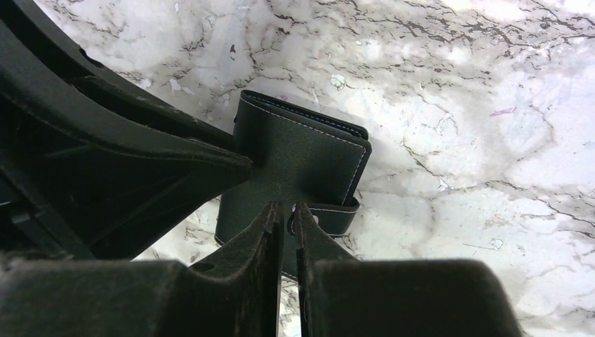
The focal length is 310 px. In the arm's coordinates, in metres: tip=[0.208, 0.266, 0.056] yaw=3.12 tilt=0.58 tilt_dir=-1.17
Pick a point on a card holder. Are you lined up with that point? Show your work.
Card holder: at (309, 149)
Spot straight below the gripper: (302, 186)
Error right in the image ≈ 0.004 m
Error up in the image ≈ 0.022 m
Image right, in the arm's axes = (cos(yaw), sin(yaw)) = (cos(3.12), sin(3.12)) = (-1.000, 0.022)
Image up, in the arm's axes = (-sin(yaw), cos(yaw)) = (-0.022, -1.000)
Move = error right · image right + error up · image up = 0.004 · (-1.000, 0.022) + 0.022 · (-0.022, -1.000) = (-0.004, -0.022) m
Goal = tip + move = (0.208, 0.266) + (-0.004, -0.022) = (0.204, 0.244) m
Distance to move = √((-0.004)² + (-0.022)²) = 0.022 m
Lined up (within 0.02 m)? 0.022 ≥ 0.02, so no
